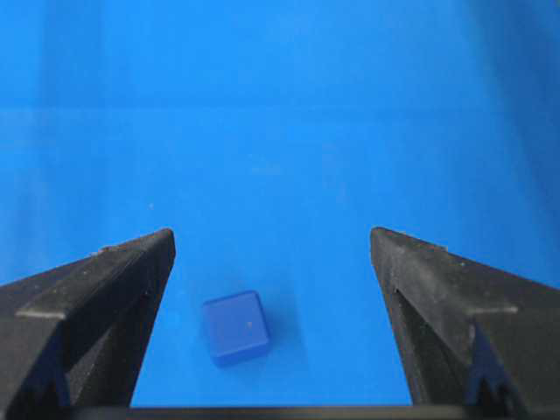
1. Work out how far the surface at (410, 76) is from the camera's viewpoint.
53.5 centimetres
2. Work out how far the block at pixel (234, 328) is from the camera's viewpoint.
37.7 centimetres
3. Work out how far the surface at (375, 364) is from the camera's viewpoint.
41.7 centimetres
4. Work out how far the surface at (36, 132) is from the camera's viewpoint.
48.2 centimetres
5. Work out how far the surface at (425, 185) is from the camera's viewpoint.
48.6 centimetres
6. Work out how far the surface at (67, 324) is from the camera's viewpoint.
9.3 centimetres
